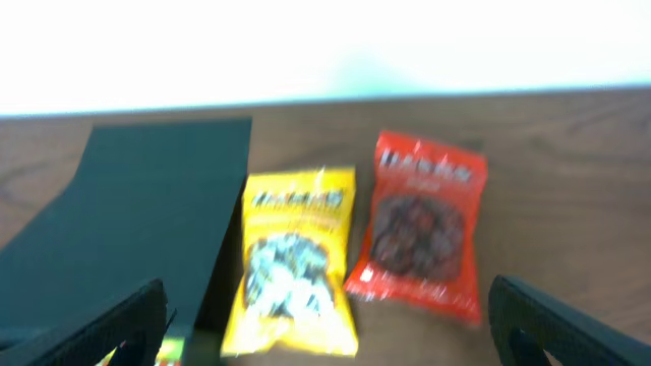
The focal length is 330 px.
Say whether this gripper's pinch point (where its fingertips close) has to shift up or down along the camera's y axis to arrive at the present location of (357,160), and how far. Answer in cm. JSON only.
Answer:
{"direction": "up", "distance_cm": 5.8}

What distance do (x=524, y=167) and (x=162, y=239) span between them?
1.194 feet

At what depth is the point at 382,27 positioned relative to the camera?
1.170 feet

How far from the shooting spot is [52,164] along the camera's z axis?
0.385 m

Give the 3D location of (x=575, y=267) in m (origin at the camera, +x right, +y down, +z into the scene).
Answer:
(0.230, 0.079, 0.297)

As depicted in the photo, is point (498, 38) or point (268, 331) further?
point (498, 38)

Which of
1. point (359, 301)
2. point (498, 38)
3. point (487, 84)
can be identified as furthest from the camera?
point (487, 84)

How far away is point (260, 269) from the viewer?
28.2cm

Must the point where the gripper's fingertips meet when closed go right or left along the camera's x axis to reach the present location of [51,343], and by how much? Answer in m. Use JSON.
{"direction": "left", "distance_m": 0.051}

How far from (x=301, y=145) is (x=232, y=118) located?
0.095m

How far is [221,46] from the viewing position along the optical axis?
0.375 m

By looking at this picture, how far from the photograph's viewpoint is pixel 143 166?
372 mm

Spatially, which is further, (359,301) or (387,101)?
(387,101)

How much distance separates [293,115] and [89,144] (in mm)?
249

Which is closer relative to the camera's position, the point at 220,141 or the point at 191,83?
the point at 220,141

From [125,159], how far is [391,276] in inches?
12.64

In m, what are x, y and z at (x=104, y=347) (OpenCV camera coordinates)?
(-0.049, 0.037, 0.073)

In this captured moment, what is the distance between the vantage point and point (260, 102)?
17.22 inches

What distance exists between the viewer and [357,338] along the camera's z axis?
0.282 metres

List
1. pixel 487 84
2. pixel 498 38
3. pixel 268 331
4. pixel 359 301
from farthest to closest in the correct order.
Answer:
pixel 487 84 → pixel 498 38 → pixel 359 301 → pixel 268 331

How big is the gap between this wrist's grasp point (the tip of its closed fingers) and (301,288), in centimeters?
18.6

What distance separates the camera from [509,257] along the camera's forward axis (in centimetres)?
30.5

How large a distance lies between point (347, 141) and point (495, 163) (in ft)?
0.527

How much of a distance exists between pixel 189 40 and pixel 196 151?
125 millimetres

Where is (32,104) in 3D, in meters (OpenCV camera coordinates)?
(-0.396, -0.105, 0.445)

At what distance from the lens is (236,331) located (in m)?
0.268

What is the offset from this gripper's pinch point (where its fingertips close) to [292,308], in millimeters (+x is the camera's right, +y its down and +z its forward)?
(-24, 69, 175)
